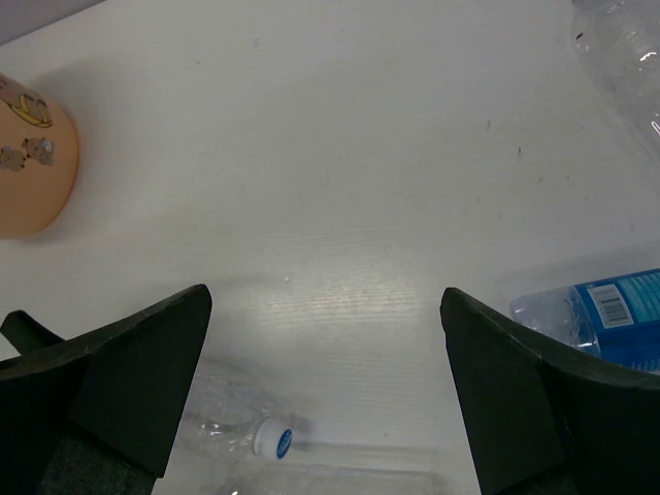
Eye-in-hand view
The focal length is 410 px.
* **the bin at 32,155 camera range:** 47.0 cm
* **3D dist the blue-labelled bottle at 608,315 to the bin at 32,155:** 59.1 cm
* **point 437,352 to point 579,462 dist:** 28.1 cm
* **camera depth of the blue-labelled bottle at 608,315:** 24.7 cm
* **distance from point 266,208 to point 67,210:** 30.5 cm
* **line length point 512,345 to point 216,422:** 38.8 cm
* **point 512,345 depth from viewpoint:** 8.9 cm
